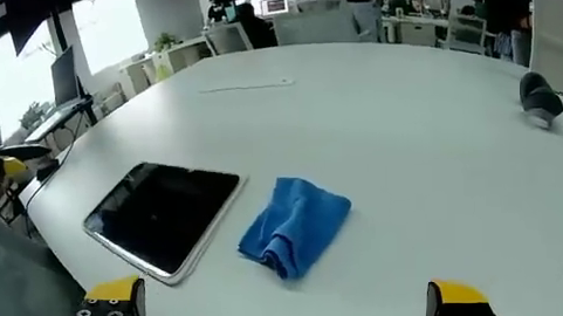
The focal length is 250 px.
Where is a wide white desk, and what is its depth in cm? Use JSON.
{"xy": [377, 157], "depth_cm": 30.0}
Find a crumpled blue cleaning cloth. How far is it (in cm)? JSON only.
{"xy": [293, 225], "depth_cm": 20.8}
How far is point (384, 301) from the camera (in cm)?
16.0
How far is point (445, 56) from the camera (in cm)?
67.6
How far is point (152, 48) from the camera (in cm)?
400.6
